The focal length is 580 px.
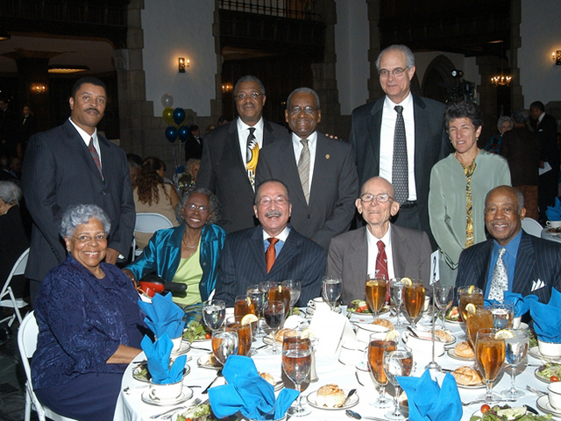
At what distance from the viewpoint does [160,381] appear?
1.74 meters

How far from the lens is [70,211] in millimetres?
2670

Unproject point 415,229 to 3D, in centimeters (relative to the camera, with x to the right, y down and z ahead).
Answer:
(78, 11, 337)

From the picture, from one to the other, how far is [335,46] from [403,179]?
1234 cm

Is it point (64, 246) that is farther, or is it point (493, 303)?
point (64, 246)

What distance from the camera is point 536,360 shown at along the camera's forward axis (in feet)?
6.43

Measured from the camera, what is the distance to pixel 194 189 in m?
3.93

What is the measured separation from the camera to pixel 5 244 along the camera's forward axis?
15.4 feet

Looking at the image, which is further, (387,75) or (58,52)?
(58,52)

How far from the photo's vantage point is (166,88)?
12.4m

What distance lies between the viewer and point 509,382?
5.84 feet

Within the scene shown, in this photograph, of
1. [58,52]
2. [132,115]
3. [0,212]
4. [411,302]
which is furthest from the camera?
[58,52]

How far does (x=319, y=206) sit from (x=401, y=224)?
52 centimetres

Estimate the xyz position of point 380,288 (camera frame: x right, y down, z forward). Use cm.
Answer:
(39, 31, 227)

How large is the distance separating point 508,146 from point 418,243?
6058 mm

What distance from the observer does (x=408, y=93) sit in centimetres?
365

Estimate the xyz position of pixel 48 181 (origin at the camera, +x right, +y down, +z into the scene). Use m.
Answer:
(-1.31, -0.17, 3.29)

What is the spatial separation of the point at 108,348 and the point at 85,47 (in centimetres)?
1457

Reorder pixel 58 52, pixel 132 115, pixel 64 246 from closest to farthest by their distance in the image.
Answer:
pixel 64 246 < pixel 132 115 < pixel 58 52

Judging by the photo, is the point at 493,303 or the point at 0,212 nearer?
the point at 493,303

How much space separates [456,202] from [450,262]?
36 cm

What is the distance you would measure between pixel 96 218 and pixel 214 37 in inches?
433

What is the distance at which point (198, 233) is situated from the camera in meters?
3.77
